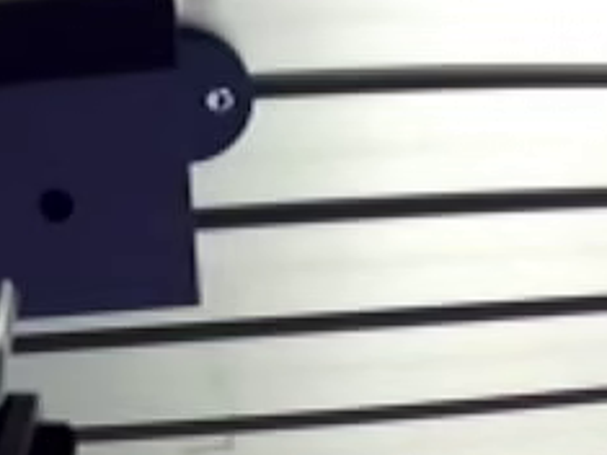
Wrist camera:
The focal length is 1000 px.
[request] Which is the far one, the spot at pixel 91,158 or the spot at pixel 473,107? Tell me briefly.
[reply] The spot at pixel 473,107 lies farther out.
[request] Is the spot at pixel 257,197 less than 900mm away from where the picture was taken?
[reply] yes
[request] Measure the straight-line distance from the spot at pixel 257,197 to the spot at pixel 91,158. Tell me briefly.
[reply] roughly 101mm
[request] What is the distance between the camera and the spot at pixel 406,267? Tell me briefly.
[reply] Roughly 373mm from the viewpoint.
[request] If I'm looking through this camera, how far away is the spot at pixel 383,55? Tell me briefly.
[reply] It's roughly 326mm from the lens.
[request] does the camera sit more than 440mm from the spot at pixel 569,21
[reply] no
[request] how far away is the spot at pixel 288,169 from the camera in this shot
Tell me briefly.
[reply] The spot at pixel 288,169 sits about 346mm away.
[request] How far is the spot at pixel 288,169 located from the spot at pixel 406,267? Tell me briefly.
[reply] Around 63mm, point to point.
